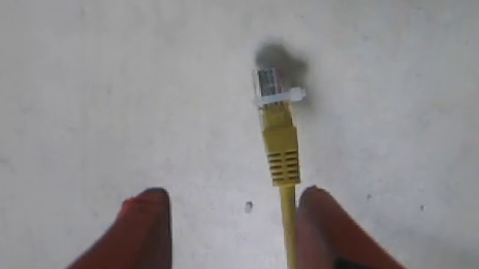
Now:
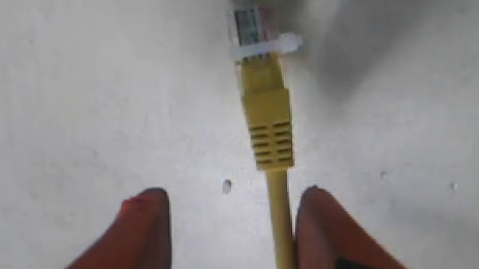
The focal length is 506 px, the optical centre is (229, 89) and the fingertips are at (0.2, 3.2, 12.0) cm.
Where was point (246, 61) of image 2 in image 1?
[266, 107]
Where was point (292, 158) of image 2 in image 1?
[299, 177]
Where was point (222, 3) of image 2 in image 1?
[249, 66]
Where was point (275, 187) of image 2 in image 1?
[285, 200]
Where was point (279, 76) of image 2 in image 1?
[289, 118]
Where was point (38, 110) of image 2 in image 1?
[107, 142]
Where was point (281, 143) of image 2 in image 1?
[290, 166]
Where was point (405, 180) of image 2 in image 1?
[386, 203]
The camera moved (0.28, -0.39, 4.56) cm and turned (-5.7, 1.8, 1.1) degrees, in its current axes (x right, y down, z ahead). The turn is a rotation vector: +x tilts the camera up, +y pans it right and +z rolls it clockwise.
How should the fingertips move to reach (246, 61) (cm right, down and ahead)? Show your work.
In image 1: (266, 107)
Lens distortion: small
Without the rotation = (266, 107) rotated by (5.7, -1.8, -1.1) degrees = (250, 56)
Shift in y = 56 - 61 = -5 px, too small to triangulate
Depth ≈ 11.1 cm
Right of the camera = (x - centre x) · depth / focal length = (246 - 229) · 11.1 / 506 = 0.4 cm
Down from the camera = (y - centre y) · depth / focal length = (61 - 89) · 11.1 / 506 = -0.6 cm
Offset = (right, down, depth) - fingertips = (0.4, -0.6, 11.1) - (0.2, 3.2, 12.0) = (0.2, -3.8, -0.9) cm
Would closing now pinch that exact spot? no
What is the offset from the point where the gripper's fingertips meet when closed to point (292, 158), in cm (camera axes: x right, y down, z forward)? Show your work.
In image 1: (299, 177)
Lens distortion: small
Without the rotation = (299, 177) rotated by (5.7, -1.8, -1.1) degrees = (283, 124)
Shift in y = 124 - 158 = -34 px
Pixels from centre = 124 - 89 = 35 px
Depth = (focal length · move down - pixels from centre · move ahead) / shift = (506 · (-0.39) - 35 · 4.56) / (-34) = (-197.34 - 159.6) / (-34) = -356.94 / (-34) = 10.5 cm
Right of the camera = (x - centre x) · depth / focal length = (292 - 229) · 10.5 / 506 = 1.3 cm
Down from the camera = (y - centre y) · depth / focal length = (158 - 89) · 10.5 / 506 = 1.4 cm
Offset = (right, down, depth) - fingertips = (1.3, 1.4, 10.5) - (0.2, 3.2, 12.0) = (1.1, -1.8, -1.5) cm
Would closing now pinch that exact spot? no
